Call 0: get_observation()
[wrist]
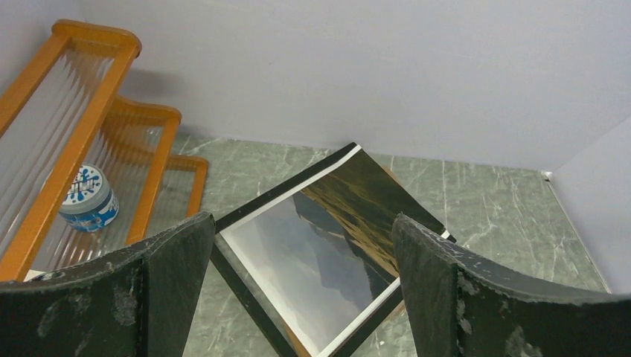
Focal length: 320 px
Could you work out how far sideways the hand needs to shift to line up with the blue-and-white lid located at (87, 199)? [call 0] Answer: Left: 27.0 cm
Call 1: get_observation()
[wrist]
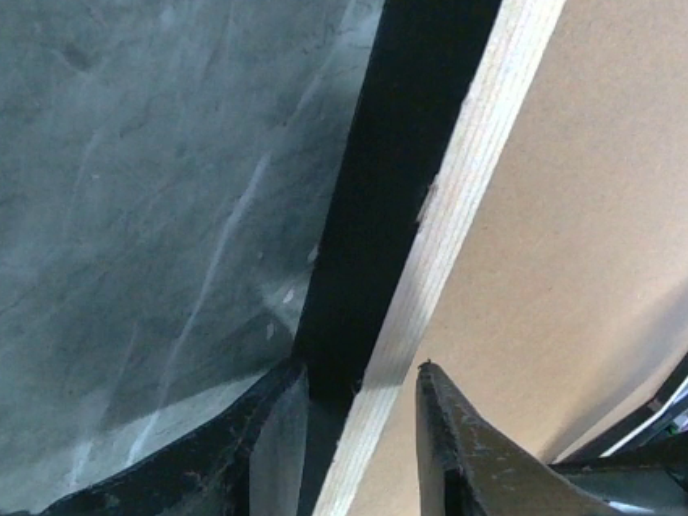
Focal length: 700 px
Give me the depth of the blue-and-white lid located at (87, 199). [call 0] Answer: ~38.4 cm
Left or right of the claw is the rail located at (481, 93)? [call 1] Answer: Right
